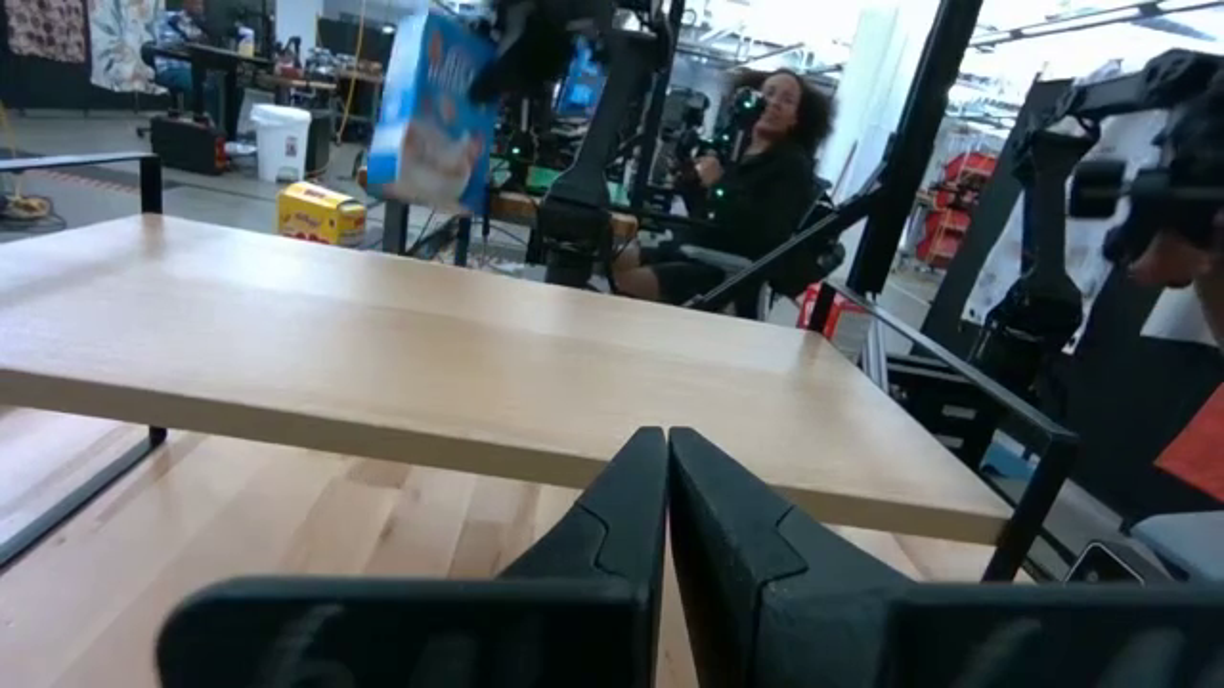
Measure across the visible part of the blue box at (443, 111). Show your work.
Physical span ≈ 8.3 cm
Endpoints: (383, 101), (494, 121)
Apparent span = √((494 − 383)² + (121 − 101)²) = 113 px
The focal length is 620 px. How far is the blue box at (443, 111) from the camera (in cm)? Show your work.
Distance = focal length × physical span / apparent span = 620 × 8.3 / 113 = 45.5 cm
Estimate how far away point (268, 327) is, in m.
0.228
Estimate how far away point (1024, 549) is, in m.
0.208
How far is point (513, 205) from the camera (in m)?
1.719
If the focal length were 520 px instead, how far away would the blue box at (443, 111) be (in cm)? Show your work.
Distance = focal length × physical span / apparent span = 520 × 8.3 / 113 = 38.2 cm
